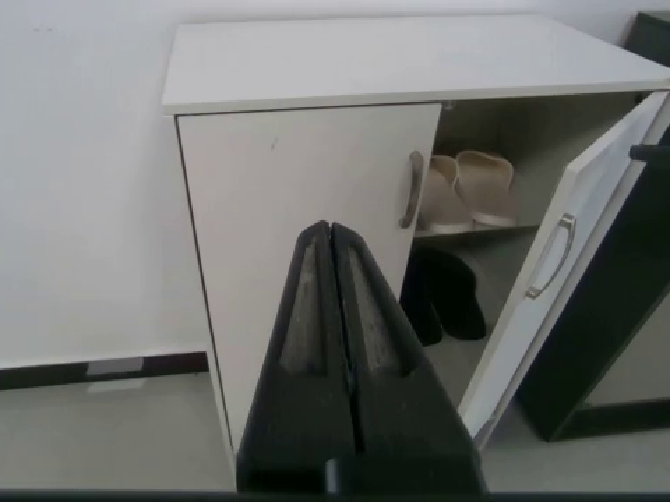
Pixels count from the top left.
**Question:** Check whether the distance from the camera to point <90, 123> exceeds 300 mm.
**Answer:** Yes.

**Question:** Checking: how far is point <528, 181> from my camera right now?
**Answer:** 760 mm.

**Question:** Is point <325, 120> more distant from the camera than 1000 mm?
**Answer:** No.

